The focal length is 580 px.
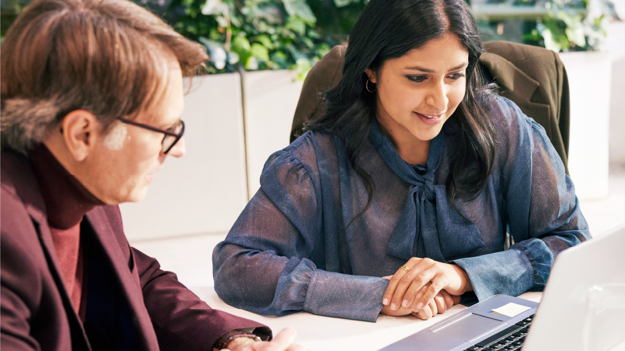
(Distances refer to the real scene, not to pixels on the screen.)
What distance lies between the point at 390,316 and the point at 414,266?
114 millimetres

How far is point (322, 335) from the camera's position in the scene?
1050mm

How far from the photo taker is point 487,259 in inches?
49.0

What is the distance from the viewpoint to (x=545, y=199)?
1383 millimetres

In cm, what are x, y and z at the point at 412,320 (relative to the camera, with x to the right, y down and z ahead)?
(19, 28, 110)

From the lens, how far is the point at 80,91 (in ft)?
2.27

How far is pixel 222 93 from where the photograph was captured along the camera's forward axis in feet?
10.8

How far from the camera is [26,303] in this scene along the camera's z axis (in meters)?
0.67

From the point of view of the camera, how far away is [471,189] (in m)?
1.40

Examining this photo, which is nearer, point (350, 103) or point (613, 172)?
point (350, 103)

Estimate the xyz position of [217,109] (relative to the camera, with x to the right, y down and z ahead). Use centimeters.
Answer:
(-54, -38, 330)

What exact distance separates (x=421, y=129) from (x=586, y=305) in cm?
71

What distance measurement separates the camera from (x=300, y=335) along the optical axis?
1054 millimetres

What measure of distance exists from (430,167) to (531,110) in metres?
0.57

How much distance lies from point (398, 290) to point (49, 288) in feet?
2.15

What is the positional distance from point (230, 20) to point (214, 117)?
2.04 feet

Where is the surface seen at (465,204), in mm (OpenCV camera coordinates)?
(368, 70, 1396)

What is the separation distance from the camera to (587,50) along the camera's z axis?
12.5 ft

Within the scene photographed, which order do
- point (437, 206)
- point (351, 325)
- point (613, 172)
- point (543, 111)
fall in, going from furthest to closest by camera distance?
point (613, 172)
point (543, 111)
point (437, 206)
point (351, 325)

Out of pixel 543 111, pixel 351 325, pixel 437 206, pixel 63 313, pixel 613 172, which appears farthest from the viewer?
pixel 613 172

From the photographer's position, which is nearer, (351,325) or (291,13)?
(351,325)

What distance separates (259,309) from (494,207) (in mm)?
631

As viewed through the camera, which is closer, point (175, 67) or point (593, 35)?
point (175, 67)
